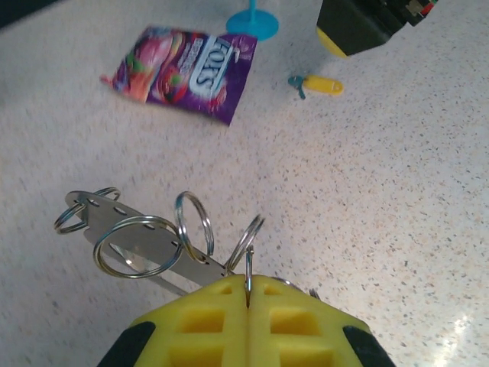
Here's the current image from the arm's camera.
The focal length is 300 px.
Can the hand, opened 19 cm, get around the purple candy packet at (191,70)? yes
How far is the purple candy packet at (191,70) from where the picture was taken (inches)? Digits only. 13.3
